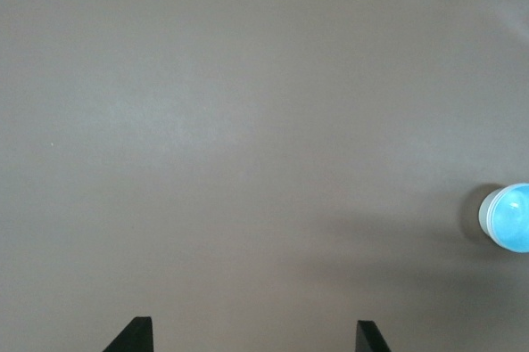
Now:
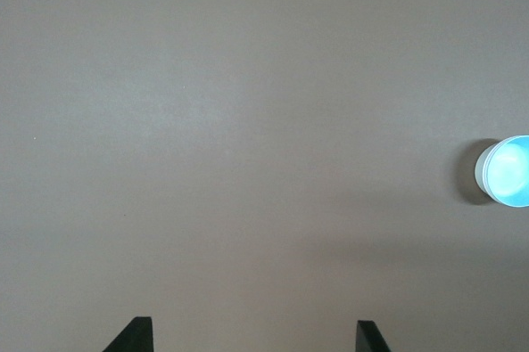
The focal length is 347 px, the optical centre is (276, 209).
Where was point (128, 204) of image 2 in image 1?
[138, 217]
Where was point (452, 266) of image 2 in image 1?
[451, 304]
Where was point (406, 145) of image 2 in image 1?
[414, 183]
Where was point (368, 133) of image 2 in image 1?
[379, 168]
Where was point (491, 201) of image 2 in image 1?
[493, 244]
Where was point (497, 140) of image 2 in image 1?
[502, 185]
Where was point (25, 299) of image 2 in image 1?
[22, 304]
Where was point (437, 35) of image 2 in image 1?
[451, 81]
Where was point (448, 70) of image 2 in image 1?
[459, 115]
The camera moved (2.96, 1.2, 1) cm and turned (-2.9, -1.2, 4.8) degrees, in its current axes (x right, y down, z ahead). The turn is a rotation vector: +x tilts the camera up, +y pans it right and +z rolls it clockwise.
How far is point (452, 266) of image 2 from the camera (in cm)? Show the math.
In image 1: (451, 304)
Lens distortion: small
With the camera's turn undone = (451, 304) rotated by (2.9, 1.2, -4.8) degrees = (465, 271)
Parallax in x = 465 - 452 = 13 px
Pixels from centre = 465 - 276 = 189 px
Depth = (focal length * move right - pixels from centre * move ahead) / parallax = (347 * 2.96 - 189 * 1) / 13 = (1027.12 - 189) / 13 = 838.12 / 13 = 64.5 cm
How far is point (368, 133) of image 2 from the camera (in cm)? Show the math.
In image 1: (379, 168)
Lens distortion: small
With the camera's turn undone = (379, 168) rotated by (2.9, 1.2, -4.8) degrees = (383, 141)
Parallax in x = 383 - 368 = 15 px
Pixels from centre = 383 - 276 = 107 px
Depth = (focal length * move right - pixels from centre * move ahead) / parallax = (347 * 2.96 - 107 * 1) / 15 = (1027.12 - 107) / 15 = 920.12 / 15 = 61.3 cm
